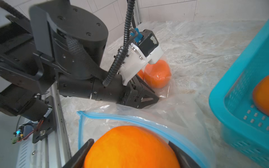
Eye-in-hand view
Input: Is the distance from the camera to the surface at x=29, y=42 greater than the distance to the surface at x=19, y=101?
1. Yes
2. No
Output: 2. No
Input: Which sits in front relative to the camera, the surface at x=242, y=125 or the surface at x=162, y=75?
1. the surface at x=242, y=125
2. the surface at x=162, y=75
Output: 1. the surface at x=242, y=125
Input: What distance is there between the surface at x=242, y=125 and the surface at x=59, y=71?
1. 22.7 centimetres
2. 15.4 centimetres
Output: 1. 22.7 centimetres
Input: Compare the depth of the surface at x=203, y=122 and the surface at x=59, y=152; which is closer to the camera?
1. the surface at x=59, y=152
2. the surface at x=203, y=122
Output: 2. the surface at x=203, y=122
